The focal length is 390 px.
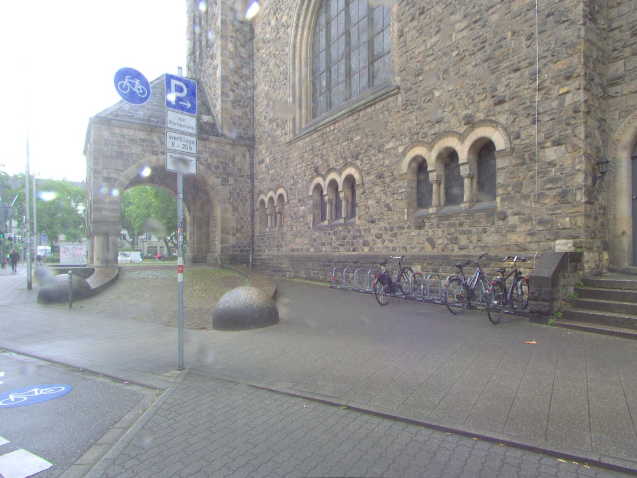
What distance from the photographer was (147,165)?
1823cm

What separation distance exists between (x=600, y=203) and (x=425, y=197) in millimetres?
4442

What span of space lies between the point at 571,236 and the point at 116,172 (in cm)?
1728

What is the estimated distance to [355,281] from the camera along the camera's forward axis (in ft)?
41.1

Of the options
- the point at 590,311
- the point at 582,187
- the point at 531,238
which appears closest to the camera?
the point at 590,311

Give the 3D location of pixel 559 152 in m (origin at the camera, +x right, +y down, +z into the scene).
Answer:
(4.78, -1.65, 7.51)

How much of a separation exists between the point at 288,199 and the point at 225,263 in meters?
5.02

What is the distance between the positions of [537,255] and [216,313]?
277 inches

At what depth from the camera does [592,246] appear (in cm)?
713

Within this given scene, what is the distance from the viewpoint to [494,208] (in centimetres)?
870

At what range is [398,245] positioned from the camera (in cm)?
1143

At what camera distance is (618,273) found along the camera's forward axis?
7480mm

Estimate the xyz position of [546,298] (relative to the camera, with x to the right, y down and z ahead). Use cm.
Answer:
(390, 98, 645)

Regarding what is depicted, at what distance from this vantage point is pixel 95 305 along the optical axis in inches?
414

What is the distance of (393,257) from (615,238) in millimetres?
5399

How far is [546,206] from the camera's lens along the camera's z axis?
7.71 m

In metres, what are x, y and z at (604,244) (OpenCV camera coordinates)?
(5.70, 0.10, 7.47)

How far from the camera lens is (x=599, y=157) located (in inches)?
292

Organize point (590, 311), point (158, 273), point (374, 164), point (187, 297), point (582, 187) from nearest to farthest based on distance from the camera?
point (590, 311), point (582, 187), point (187, 297), point (374, 164), point (158, 273)

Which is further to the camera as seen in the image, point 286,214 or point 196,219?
point 196,219

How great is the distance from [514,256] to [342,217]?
23.5 feet

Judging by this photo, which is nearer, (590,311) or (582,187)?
(590,311)

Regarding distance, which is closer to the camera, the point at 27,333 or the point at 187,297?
the point at 27,333
